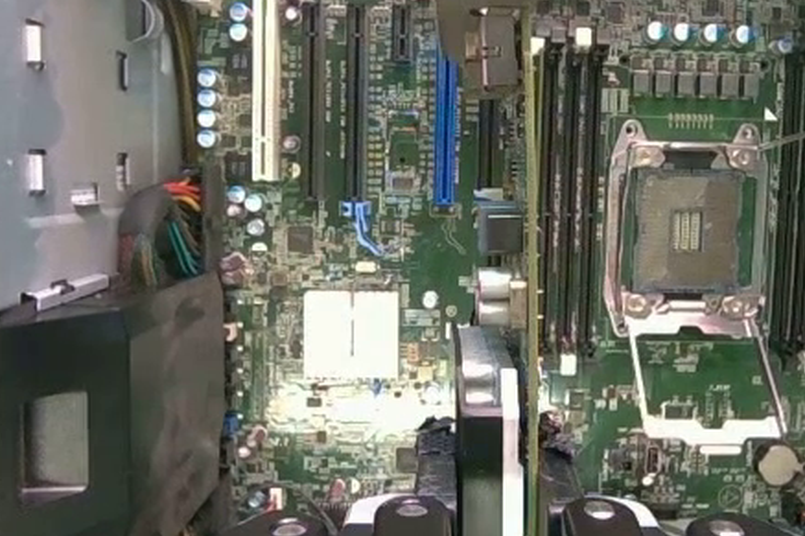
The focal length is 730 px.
Would cropping away the left half of this picture keep the CPU socket in view?
=> yes
Where would you grab the motherboard located at (699,39), its right or left side, to pull it in toward the middle of the image?
=> left
